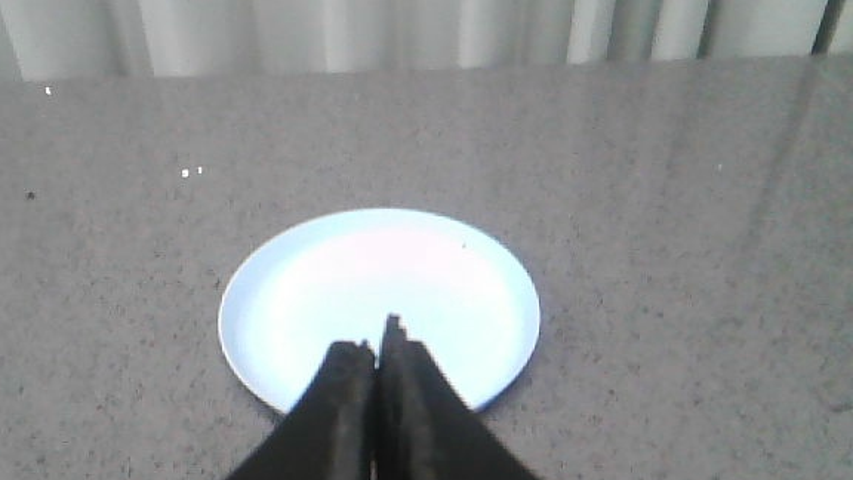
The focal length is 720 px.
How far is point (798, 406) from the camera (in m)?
0.376
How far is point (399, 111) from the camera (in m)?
0.651
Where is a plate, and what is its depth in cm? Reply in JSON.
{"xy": [328, 280], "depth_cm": 46.9}
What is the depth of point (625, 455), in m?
0.359
